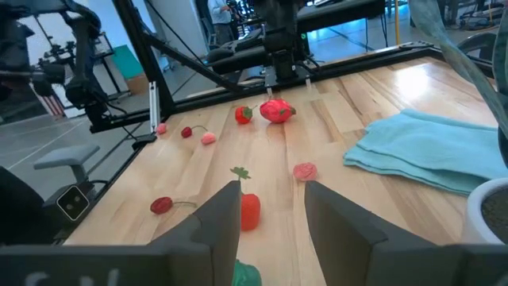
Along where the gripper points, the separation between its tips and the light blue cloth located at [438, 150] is 19.8 centimetres.
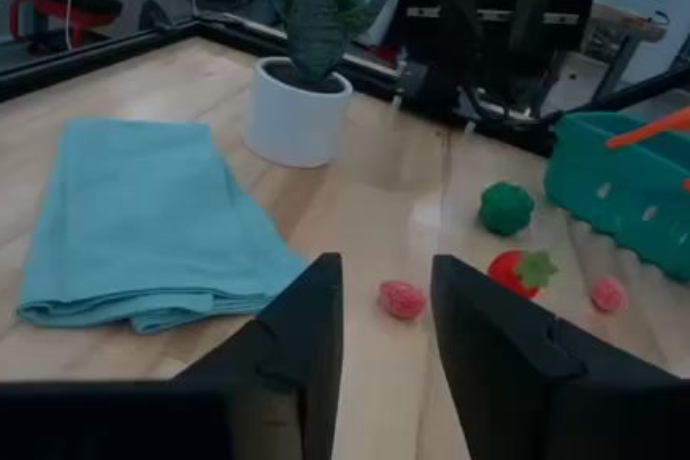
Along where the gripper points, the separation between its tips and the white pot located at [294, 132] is 35.8 centimetres.
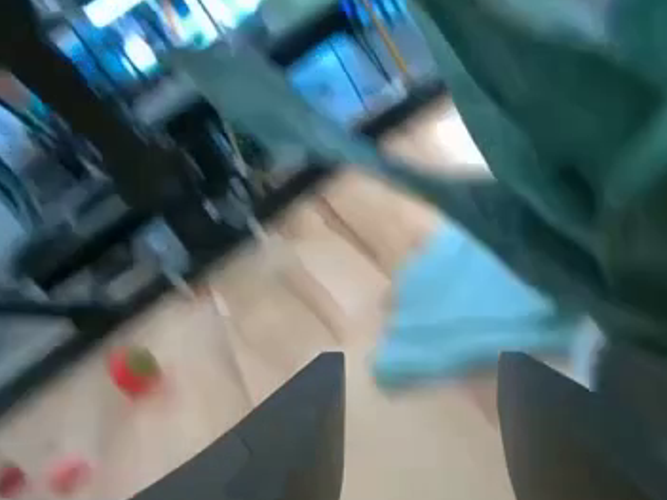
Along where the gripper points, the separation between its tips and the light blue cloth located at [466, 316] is 23.7 centimetres.
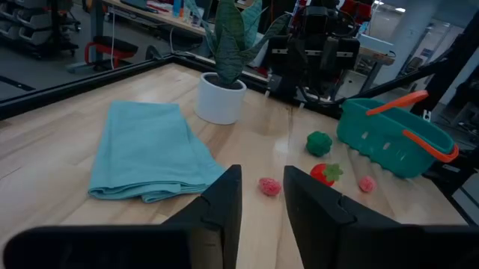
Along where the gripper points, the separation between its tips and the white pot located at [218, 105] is 35.8 centimetres.
